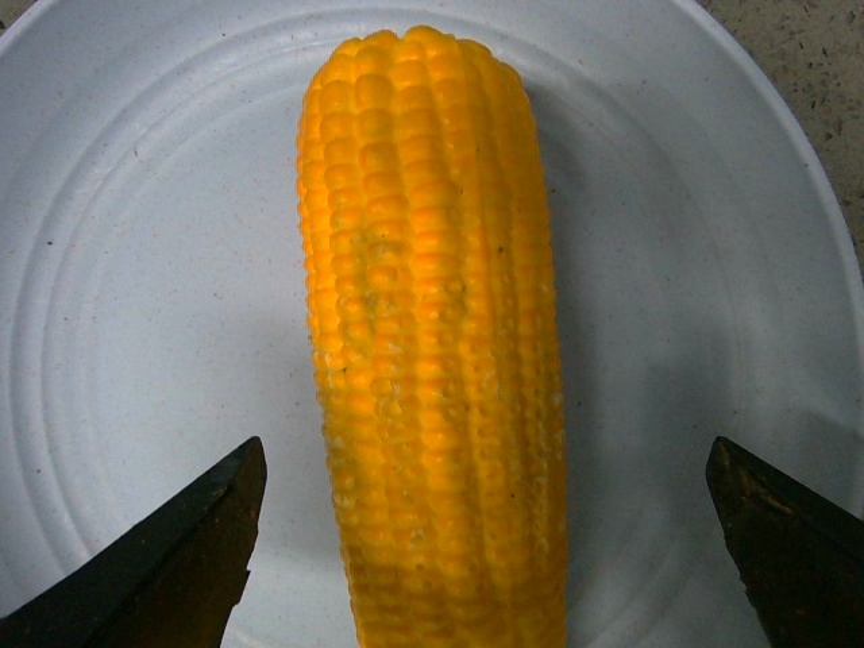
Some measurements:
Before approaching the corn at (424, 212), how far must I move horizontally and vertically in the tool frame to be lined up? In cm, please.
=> left: 0.9 centimeters / up: 4.1 centimeters
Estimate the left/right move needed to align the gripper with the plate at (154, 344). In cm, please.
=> left: 8.2 centimeters
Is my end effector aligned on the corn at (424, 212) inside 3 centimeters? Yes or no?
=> no
